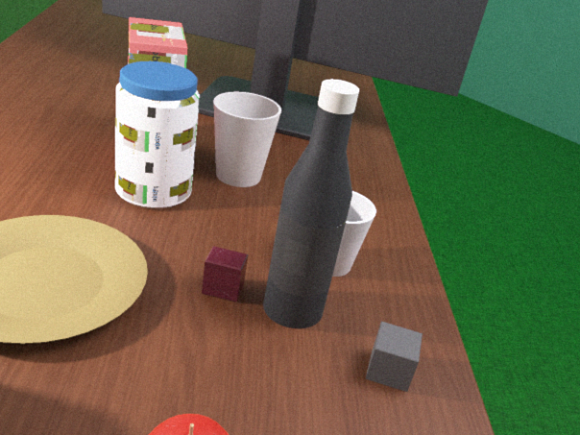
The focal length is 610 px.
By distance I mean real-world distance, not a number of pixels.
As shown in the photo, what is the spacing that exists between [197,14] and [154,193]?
39.5 centimetres

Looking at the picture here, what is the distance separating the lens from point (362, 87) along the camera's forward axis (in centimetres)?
118.8

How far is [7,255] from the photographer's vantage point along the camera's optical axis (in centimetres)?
59.6

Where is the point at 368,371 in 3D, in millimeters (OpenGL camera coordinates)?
(69, -135, -532)

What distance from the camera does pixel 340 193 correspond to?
51.0 cm

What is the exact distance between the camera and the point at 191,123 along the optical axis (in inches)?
26.63

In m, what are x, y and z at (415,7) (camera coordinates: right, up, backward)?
(0.183, 0.306, -0.887)

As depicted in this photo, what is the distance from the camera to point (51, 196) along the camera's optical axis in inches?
27.61

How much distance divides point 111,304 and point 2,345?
92 millimetres

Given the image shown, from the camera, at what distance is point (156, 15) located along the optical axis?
97.8 centimetres

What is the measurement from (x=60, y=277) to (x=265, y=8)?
0.522 meters

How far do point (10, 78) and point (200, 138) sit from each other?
0.325m

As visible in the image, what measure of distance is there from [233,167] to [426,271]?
0.270 meters

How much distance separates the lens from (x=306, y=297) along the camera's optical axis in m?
0.559

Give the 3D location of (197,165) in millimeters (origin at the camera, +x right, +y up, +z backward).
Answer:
(-123, 69, -817)

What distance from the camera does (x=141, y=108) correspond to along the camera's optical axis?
2.105 ft

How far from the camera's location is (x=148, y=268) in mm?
620
